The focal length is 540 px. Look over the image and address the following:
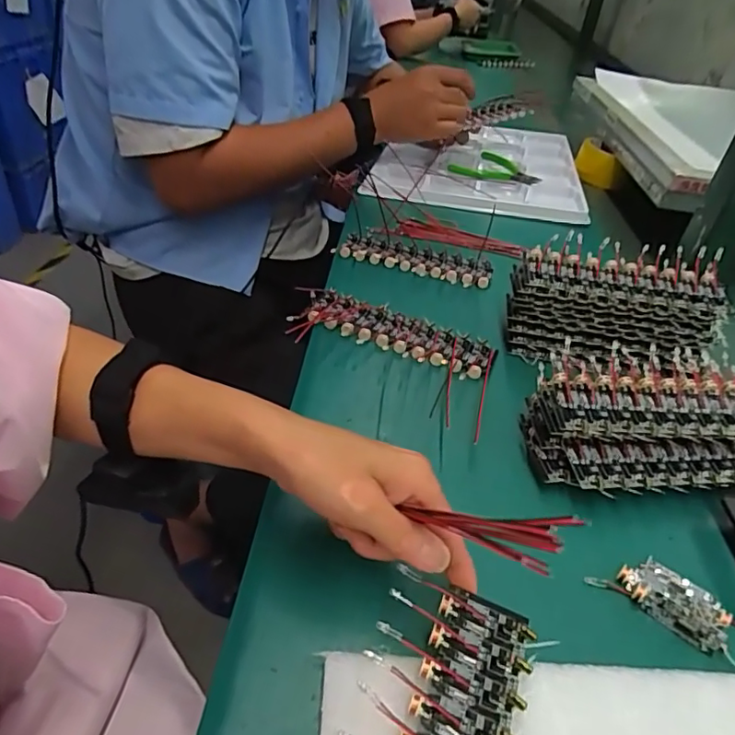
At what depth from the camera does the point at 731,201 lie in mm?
439

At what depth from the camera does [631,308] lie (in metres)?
0.43

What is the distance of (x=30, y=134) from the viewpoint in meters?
1.87

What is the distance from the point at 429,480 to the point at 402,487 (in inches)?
0.57

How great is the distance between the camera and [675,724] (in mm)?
237

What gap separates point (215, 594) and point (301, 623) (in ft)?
2.77

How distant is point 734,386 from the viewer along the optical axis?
0.38 metres

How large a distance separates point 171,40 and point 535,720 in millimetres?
652

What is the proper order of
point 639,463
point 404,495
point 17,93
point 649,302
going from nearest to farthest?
point 404,495 < point 639,463 < point 649,302 < point 17,93

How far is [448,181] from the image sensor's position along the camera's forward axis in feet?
2.40

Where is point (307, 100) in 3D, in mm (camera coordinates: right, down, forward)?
(-85, -375, 762)

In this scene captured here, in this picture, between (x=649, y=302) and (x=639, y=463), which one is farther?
(x=649, y=302)

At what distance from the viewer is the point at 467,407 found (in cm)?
42.4

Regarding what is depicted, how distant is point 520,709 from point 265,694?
0.368 ft

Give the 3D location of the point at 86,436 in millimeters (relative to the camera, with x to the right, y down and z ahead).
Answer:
(-173, 42, 333)

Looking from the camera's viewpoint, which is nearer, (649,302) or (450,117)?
(649,302)

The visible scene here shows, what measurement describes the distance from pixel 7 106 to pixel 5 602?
6.854 feet

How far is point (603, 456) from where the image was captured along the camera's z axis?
1.136 feet

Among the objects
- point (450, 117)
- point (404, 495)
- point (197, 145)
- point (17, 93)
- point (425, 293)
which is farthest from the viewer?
point (17, 93)

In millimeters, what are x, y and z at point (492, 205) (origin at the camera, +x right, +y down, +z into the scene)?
(153, -198, 661)

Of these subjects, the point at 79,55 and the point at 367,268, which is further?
the point at 79,55

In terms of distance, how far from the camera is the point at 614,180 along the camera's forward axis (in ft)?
2.63

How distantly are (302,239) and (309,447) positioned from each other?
623 millimetres
